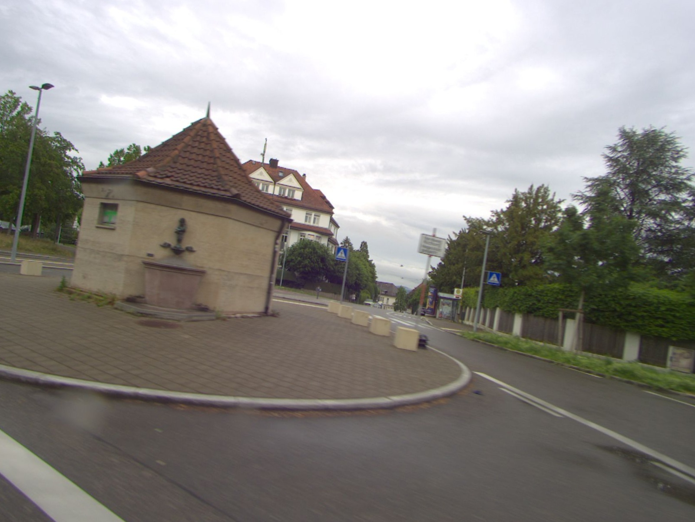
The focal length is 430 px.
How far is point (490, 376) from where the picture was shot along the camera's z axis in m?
8.97

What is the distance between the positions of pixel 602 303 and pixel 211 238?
59.3ft

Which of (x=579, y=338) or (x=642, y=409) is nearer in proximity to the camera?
(x=642, y=409)

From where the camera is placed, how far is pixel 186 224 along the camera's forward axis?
930 cm

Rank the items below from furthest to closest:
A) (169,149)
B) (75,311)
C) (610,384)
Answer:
1. (610,384)
2. (169,149)
3. (75,311)

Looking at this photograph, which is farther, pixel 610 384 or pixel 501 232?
pixel 501 232

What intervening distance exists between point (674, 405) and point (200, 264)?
36.3 ft

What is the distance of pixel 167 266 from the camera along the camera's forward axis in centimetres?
845

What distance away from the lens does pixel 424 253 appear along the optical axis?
1124 cm

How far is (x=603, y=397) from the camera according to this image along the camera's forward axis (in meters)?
9.13

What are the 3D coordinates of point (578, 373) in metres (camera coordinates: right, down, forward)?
(6.86, 3.23, 13.03)

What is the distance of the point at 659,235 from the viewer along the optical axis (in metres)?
32.4

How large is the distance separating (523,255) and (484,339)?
733 cm

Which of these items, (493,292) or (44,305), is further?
(493,292)

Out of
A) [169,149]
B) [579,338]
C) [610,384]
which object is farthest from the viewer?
[579,338]

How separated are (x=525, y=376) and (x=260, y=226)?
23.4 feet

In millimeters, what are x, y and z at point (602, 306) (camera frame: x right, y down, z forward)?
(11480, 2000, 19892)

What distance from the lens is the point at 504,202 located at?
2718cm

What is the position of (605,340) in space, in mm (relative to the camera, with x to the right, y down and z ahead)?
(11825, 3530, 20189)

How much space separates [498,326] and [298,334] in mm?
19665

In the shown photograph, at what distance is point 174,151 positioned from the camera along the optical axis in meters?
10.2

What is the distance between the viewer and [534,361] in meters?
14.4

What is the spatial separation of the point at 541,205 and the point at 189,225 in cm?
2324
